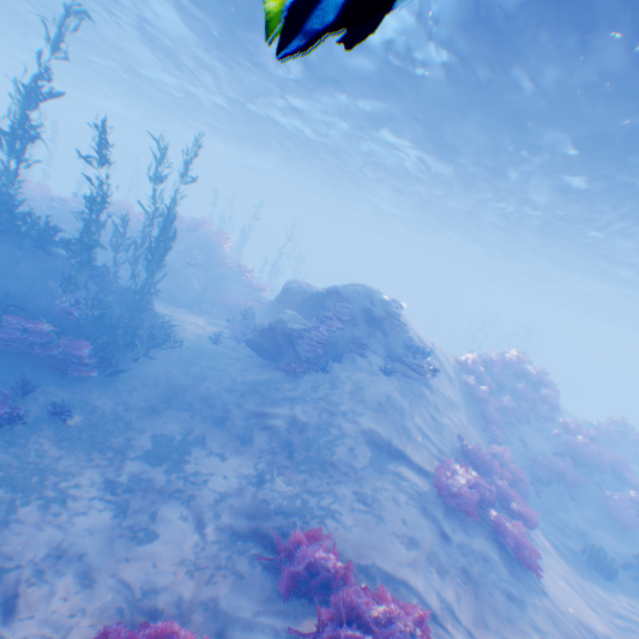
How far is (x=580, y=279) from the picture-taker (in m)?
37.0

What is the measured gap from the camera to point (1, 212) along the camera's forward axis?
10910 millimetres

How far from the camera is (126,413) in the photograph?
31.8 feet

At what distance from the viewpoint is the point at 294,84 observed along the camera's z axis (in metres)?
20.1

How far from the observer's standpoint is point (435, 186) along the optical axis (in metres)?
27.1

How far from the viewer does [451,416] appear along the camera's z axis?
552 inches

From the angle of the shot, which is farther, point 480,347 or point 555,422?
point 480,347

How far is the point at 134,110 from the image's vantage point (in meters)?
43.3

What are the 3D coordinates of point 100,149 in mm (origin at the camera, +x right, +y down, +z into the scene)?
(-6345, -4881, 11025)

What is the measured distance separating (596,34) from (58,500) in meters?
16.4

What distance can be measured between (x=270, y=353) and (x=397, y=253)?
6784 centimetres

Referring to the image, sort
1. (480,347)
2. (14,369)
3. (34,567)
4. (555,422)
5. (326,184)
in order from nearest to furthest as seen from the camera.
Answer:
(34,567)
(14,369)
(555,422)
(326,184)
(480,347)

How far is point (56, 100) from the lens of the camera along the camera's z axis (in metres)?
59.5

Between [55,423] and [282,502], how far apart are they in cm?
552

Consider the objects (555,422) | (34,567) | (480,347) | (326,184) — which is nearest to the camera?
(34,567)

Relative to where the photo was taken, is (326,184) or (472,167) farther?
(326,184)

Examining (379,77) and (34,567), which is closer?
(34,567)

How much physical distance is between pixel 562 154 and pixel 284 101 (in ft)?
48.6

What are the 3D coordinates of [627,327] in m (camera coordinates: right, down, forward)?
(41.41, 1.30, 53.45)

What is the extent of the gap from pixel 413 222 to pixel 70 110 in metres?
63.4

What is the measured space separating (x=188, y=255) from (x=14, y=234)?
450 inches

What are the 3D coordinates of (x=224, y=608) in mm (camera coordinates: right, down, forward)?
(-1577, 4803, 6110)

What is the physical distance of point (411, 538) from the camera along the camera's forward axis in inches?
328
